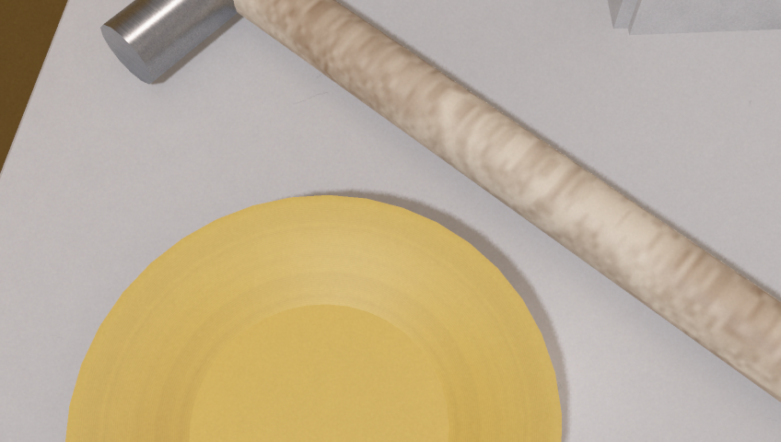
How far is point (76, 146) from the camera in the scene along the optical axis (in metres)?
0.312

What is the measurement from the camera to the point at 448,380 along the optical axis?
26.3 cm

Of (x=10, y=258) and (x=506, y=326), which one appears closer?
(x=506, y=326)

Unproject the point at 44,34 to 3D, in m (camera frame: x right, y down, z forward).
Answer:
(-0.322, -0.174, 0.792)

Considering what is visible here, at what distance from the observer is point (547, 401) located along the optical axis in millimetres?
245

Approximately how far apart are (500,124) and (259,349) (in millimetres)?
108

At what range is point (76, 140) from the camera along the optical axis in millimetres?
313

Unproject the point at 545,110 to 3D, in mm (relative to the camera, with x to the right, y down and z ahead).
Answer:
(58, -41, 317)

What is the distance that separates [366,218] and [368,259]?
13mm

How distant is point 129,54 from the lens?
0.312 meters

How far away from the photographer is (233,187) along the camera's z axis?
30.3cm

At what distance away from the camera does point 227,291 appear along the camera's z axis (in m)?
0.273

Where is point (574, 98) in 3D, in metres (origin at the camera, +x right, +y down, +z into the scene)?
(0.069, -0.046, 0.319)

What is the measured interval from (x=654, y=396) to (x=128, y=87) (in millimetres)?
219

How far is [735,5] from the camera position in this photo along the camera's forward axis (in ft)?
1.048

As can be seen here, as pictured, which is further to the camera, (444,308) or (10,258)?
(10,258)

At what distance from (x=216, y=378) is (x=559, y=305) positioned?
0.113 meters

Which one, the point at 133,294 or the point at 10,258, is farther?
the point at 10,258

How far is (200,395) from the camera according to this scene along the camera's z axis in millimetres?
264

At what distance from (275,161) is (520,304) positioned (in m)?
0.106

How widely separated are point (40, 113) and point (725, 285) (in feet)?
0.813
